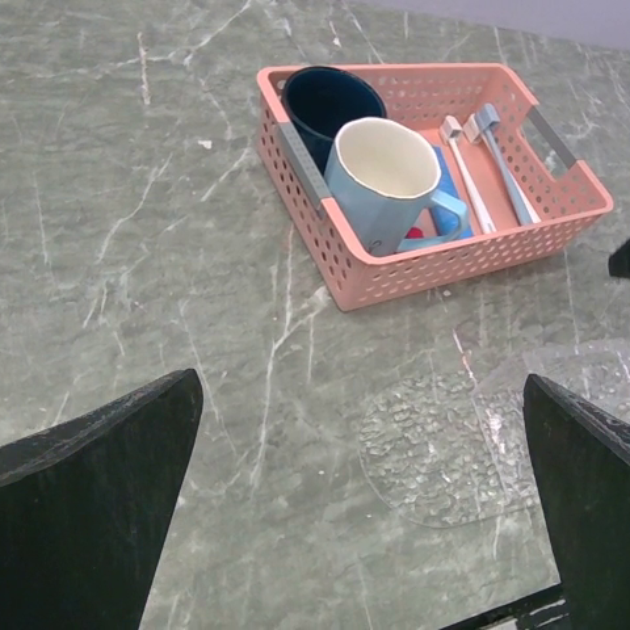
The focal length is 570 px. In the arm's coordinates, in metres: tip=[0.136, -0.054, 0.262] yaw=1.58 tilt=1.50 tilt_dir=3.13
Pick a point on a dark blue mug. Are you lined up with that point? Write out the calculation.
Dark blue mug: pixel (334, 99)
Spot straight below the gripper: (222, 567)
Offset right in the picture: about 0.021 m
Offset up in the picture: about 0.378 m
Picture right, in the arm's axes = (cos(yaw), sin(yaw)) = (cos(1.58), sin(1.58)) = (-0.009, 1.000)
Picture up, in the arm's axes = (-sin(yaw), cos(yaw)) = (-1.000, -0.009)
Move = offset right * picture right + offset up * picture up = 0.021 * (-0.009, 1.000) + 0.378 * (-1.000, -0.009) = (-0.378, 0.018) m
Target = tip + move = (0.136, -0.054) + (-0.378, 0.018) = (-0.242, -0.036) m
Length of the move = sqrt((-0.378)^2 + 0.018^2) = 0.378 m
Lined up (within 0.02 m)? 0.378 >= 0.02, so no
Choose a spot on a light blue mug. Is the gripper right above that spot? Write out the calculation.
Light blue mug: pixel (385, 159)
Spot straight below the gripper: (222, 567)
Offset right in the picture: about 0.063 m
Offset up in the picture: about 0.288 m
Picture right, in the arm's axes = (cos(yaw), sin(yaw)) = (cos(1.58), sin(1.58)) = (-0.009, 1.000)
Picture up, in the arm's axes = (-sin(yaw), cos(yaw)) = (-1.000, -0.009)
Move = offset right * picture right + offset up * picture up = 0.063 * (-0.009, 1.000) + 0.288 * (-1.000, -0.009) = (-0.289, 0.060) m
Target = tip + move = (0.136, -0.054) + (-0.289, 0.060) = (-0.153, 0.006) m
Length of the move = sqrt((-0.289)^2 + 0.060^2) = 0.295 m
Lined up (within 0.02 m)? 0.295 >= 0.02, so no
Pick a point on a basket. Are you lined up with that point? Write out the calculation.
Basket: pixel (445, 269)
Spot straight below the gripper: (222, 567)
Offset right in the picture: about 0.139 m
Offset up in the picture: about 0.240 m
Picture right, in the arm's axes = (cos(yaw), sin(yaw)) = (cos(1.58), sin(1.58)) = (-0.009, 1.000)
Picture up, in the arm's axes = (-sin(yaw), cos(yaw)) = (-1.000, -0.009)
Move = offset right * picture right + offset up * picture up = 0.139 * (-0.009, 1.000) + 0.240 * (-1.000, -0.009) = (-0.241, 0.137) m
Target = tip + move = (0.136, -0.054) + (-0.241, 0.137) = (-0.105, 0.083) m
Length of the move = sqrt((-0.241)^2 + 0.137^2) = 0.277 m
Lined up (within 0.02 m)? 0.277 >= 0.02, so no
